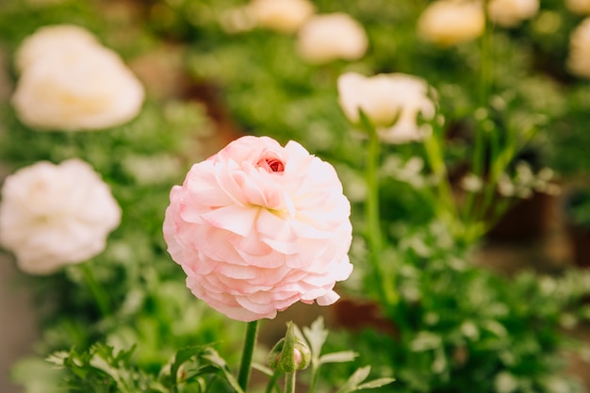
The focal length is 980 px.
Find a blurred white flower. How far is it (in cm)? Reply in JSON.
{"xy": [73, 84], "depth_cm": 67.3}
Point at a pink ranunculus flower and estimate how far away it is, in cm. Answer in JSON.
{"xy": [261, 228], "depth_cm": 41.8}
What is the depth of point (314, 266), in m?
0.42
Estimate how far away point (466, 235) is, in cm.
66.6
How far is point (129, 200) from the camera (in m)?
0.72
